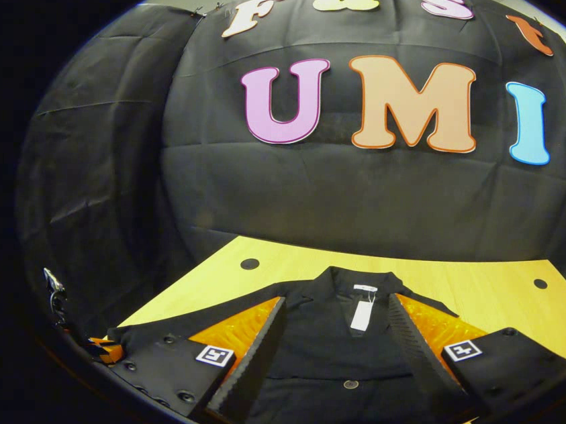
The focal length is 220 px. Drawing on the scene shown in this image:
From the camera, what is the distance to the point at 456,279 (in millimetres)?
406

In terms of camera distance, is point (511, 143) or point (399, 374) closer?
point (399, 374)

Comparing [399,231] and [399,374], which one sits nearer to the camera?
[399,374]

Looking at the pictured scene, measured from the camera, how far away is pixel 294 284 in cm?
48.4

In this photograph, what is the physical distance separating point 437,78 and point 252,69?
564 mm

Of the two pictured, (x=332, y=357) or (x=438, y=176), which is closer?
(x=332, y=357)

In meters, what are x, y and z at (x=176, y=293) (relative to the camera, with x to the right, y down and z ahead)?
(-0.274, 0.216, 0.466)

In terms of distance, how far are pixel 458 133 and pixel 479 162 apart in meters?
0.109

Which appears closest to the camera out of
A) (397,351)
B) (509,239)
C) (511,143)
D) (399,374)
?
(399,374)

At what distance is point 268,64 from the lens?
570mm

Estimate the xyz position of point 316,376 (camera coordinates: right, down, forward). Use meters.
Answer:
(0.032, 0.277, 0.239)

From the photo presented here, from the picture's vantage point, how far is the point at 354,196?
1.994ft

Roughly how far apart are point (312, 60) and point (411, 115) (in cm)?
34.0

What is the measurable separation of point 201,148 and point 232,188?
0.221m

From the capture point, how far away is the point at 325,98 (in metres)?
0.540

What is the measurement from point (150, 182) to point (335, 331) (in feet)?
3.030

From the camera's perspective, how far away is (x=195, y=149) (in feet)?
2.558

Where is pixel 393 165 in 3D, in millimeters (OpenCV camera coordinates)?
(288, -148, 527)

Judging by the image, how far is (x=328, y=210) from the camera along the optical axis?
0.658 metres

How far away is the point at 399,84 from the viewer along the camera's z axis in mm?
424

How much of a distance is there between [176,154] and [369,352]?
0.957 meters

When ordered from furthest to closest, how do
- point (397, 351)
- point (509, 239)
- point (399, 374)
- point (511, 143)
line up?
point (509, 239), point (511, 143), point (397, 351), point (399, 374)

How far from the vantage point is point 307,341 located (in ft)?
1.045
